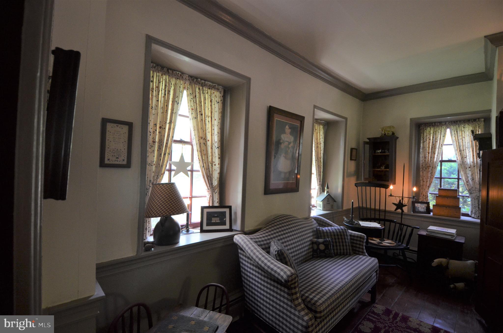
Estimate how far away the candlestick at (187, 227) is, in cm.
197.4
